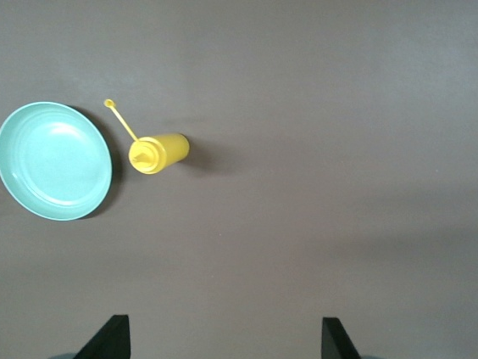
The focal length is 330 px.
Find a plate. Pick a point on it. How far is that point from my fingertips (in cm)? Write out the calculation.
Where the fingertips would meet: at (228, 324), depth ~ 16.4 cm
Plate: at (53, 157), depth ~ 56.2 cm
Ahead = object depth - fingertip depth = 56.2 - 16.4 = 39.8 cm
Right of the fingertips ~ -32.9 cm
Down from the fingertips ~ -14.2 cm
Distance = sqrt(ahead**2 + right**2 + down**2) = sqrt(39.8**2 + (-32.9)**2 + (-14.2)**2) = 53.6 cm
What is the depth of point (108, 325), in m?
0.138
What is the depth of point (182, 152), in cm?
51.5
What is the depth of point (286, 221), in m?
0.574
